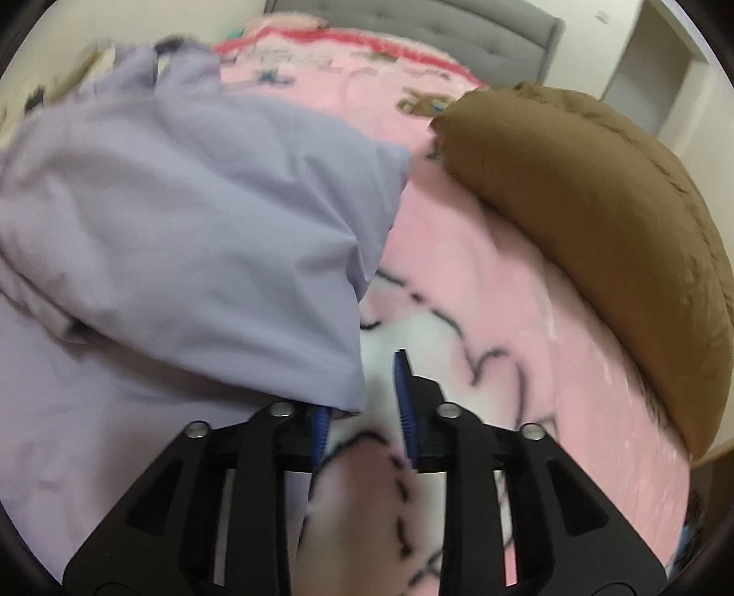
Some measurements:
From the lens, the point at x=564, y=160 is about 15.2cm away.
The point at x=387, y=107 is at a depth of 35.3cm.
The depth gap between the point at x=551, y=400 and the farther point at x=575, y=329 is 4.0cm.
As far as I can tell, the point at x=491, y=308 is 17.7cm from the camera.
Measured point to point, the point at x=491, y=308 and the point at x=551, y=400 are 7.4cm apart.
